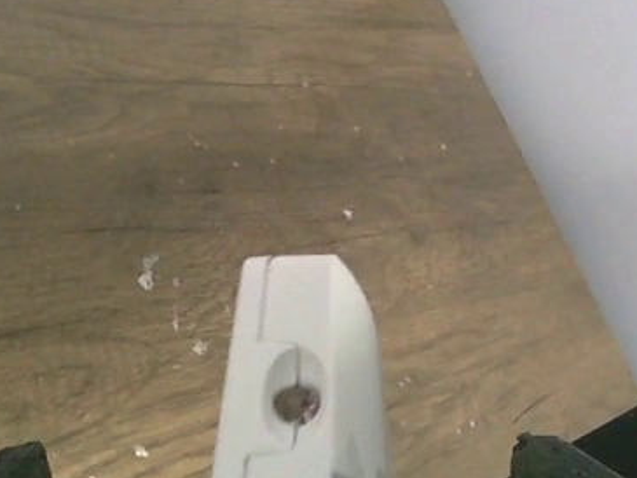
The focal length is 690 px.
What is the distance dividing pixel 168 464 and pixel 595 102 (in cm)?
59.9

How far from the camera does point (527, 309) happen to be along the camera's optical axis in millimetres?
596

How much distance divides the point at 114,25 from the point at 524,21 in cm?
51.3

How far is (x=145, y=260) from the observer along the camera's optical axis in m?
0.35

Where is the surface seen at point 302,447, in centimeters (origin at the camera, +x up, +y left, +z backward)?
(-2.2, 0.2, -7.3)

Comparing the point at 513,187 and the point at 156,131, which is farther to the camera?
the point at 513,187

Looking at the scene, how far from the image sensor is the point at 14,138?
322 millimetres

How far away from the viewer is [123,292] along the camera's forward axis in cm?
32.9

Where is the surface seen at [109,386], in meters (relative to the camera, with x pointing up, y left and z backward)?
(-0.066, 0.095, -0.304)

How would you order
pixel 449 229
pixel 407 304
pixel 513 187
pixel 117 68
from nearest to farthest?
pixel 117 68 → pixel 407 304 → pixel 449 229 → pixel 513 187

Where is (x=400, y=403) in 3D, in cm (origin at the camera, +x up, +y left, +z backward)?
(-10.4, -5.1, -43.5)

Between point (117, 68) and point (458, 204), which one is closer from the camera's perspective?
point (117, 68)

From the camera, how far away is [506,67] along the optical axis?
77.8cm

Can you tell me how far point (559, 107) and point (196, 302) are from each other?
535 mm

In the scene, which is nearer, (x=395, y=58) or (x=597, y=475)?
(x=597, y=475)

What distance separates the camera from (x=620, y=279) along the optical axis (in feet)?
2.39

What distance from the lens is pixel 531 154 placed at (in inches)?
30.34

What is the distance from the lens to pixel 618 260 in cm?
72.6

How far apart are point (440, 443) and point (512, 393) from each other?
4.22 inches

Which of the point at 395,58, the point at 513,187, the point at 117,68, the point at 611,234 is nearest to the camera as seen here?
the point at 117,68

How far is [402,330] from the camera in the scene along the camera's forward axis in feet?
1.53

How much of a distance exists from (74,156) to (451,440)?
0.30m
